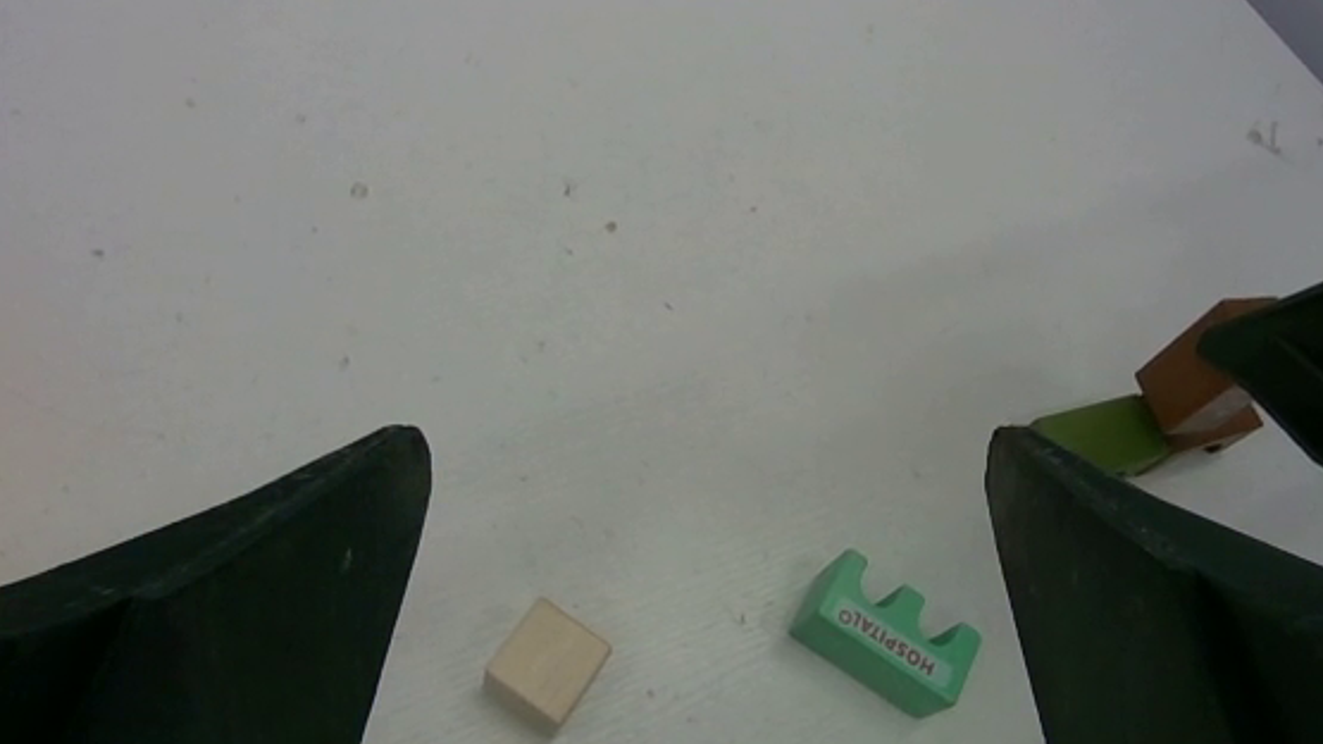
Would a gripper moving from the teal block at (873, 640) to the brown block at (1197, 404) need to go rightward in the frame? yes
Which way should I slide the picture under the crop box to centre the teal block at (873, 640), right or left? left
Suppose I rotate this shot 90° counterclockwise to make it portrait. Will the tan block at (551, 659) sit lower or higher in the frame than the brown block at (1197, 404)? lower
